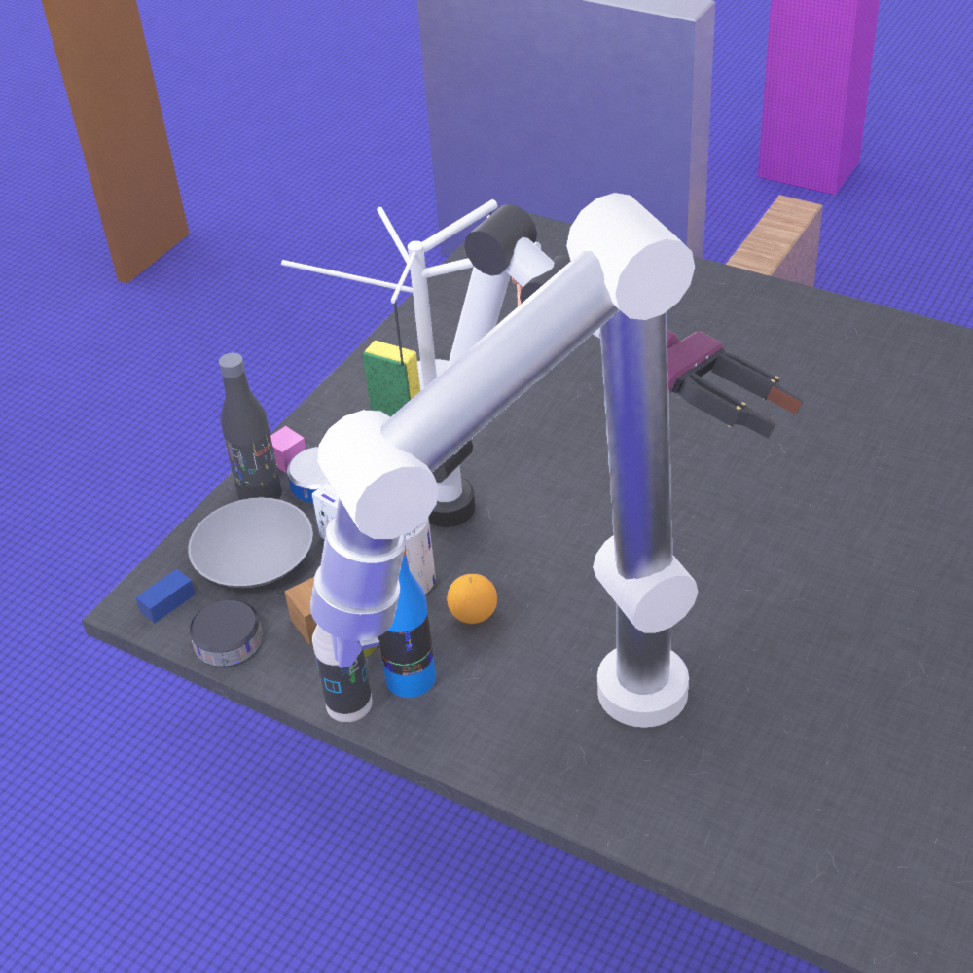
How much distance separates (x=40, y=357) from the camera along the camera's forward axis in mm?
3453

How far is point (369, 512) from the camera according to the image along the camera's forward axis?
50.45 inches

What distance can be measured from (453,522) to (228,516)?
0.981 ft

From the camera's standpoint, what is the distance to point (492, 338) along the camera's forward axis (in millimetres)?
1299

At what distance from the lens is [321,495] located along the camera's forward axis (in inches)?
75.13

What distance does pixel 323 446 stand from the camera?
1321 millimetres

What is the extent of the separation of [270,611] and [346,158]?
2.409 metres

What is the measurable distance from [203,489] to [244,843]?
0.884 m

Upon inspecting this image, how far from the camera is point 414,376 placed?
2005 millimetres

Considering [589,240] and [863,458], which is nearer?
[589,240]

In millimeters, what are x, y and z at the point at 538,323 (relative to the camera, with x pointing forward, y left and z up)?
(1289, -45, 141)

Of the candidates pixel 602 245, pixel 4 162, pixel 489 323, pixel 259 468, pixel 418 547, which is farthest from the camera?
pixel 4 162

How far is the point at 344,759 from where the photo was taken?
8.370ft

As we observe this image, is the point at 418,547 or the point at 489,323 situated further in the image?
the point at 418,547

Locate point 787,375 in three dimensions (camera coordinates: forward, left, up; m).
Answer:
(2.157, -0.436, 0.161)

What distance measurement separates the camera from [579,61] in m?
3.104

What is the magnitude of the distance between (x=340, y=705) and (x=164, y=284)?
2.157 metres

